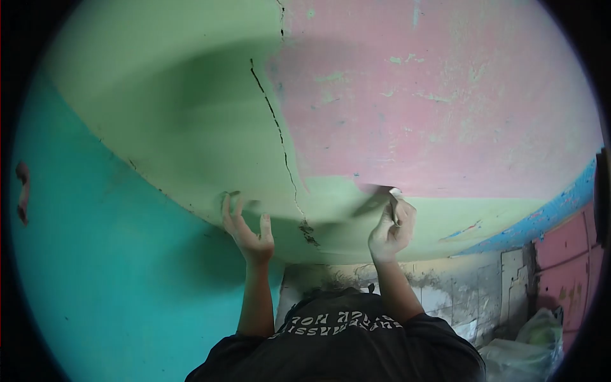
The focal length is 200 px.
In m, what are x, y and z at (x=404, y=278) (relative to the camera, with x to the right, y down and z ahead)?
(0.203, 0.173, 0.361)

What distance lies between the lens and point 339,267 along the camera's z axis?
4.760 feet

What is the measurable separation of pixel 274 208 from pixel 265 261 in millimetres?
133

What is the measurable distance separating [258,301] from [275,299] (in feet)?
3.631

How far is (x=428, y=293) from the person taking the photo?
1.207 metres

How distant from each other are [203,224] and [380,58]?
659 mm

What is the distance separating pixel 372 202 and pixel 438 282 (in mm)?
1367

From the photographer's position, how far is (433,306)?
1139 millimetres

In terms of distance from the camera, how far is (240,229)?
14.93 inches

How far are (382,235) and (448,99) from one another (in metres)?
0.251

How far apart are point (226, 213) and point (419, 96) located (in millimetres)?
394

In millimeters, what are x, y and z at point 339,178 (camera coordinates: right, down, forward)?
(52, -36, 345)

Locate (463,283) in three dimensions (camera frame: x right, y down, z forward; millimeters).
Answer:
(1294, 718, 1149)

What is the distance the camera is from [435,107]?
0.588 ft

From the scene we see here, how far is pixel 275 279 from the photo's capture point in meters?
1.316

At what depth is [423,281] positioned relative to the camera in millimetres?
1261

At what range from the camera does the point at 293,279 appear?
4.811ft

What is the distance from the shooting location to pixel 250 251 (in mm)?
396
